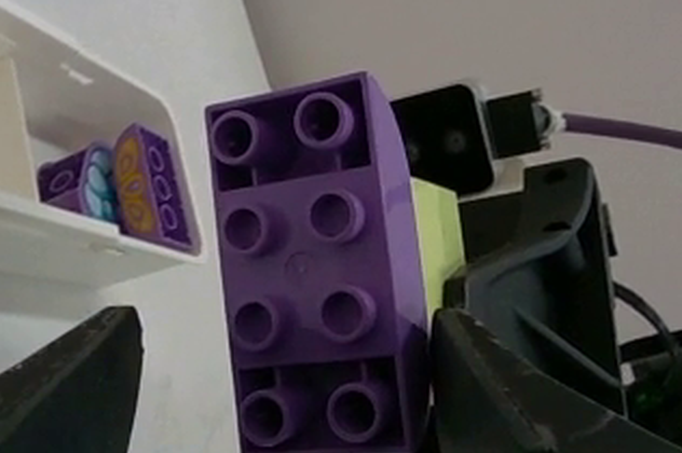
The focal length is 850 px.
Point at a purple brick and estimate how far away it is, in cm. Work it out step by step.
Pixel: (311, 171)
Edge pixels: (222, 280), (419, 260)
Size in the image = √((419 - 222)² + (280 - 260)²) = 198 px
True size ≈ 3.5 cm
Distance = focal length × true size / size in the image = 850 × 3.5 / 198 = 15.0 cm
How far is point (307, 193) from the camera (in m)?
0.140
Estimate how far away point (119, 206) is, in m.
0.416
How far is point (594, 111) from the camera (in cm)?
78.2
